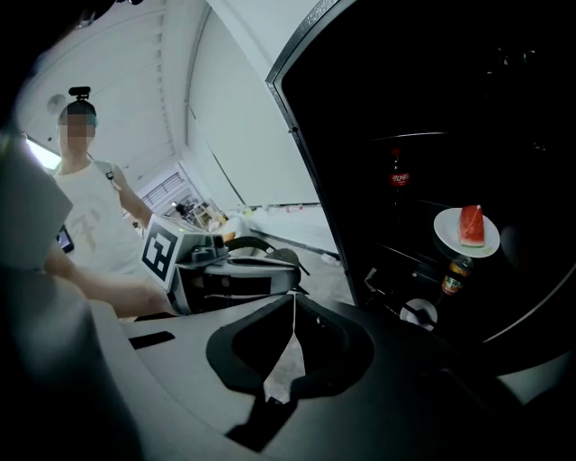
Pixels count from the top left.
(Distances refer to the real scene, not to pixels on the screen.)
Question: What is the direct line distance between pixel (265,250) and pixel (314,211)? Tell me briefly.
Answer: That's roughly 21.1 inches.

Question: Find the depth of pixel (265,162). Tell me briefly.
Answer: Maybe 44.4 inches.

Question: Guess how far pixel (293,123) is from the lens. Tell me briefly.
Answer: It's 7.6 inches away.

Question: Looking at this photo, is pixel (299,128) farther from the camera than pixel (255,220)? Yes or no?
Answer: No.

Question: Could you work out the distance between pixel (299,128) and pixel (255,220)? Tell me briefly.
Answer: About 69.7 inches apart.

